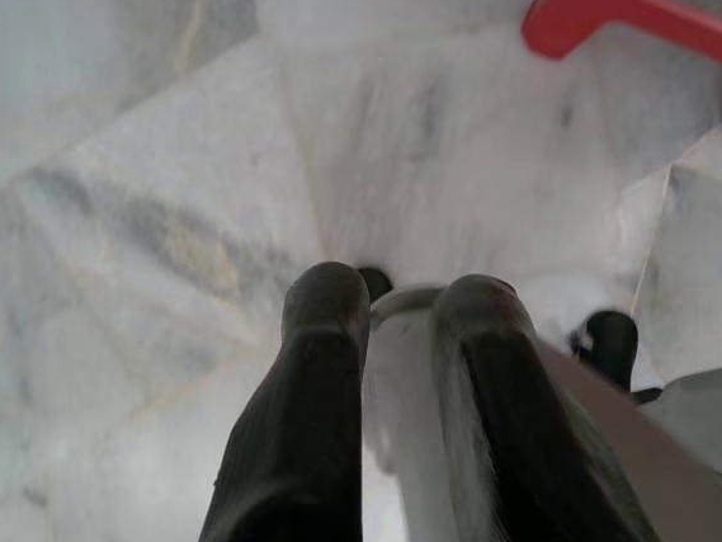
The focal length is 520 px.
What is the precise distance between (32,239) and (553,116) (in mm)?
626

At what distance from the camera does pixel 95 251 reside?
0.592 meters

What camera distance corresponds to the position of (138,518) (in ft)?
1.965

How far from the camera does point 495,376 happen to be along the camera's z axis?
0.223ft

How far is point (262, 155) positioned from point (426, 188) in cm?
19.5

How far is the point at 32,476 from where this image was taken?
23.42 inches

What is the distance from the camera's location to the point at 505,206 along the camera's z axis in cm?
60.8

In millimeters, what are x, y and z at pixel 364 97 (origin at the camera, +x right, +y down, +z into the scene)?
(4, -203, 601)

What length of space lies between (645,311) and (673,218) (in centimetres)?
11.7

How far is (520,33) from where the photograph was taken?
0.608 m

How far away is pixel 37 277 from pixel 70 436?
0.619 feet

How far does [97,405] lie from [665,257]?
70.0cm

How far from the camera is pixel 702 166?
0.623 m

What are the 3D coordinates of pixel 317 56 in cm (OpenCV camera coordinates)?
(-5.1, -25.0, 59.9)

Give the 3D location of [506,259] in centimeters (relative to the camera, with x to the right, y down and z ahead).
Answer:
(17.1, -1.4, 60.9)

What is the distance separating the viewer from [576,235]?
61.4 cm

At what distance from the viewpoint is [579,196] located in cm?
61.3

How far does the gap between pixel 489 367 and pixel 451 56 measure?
0.604m
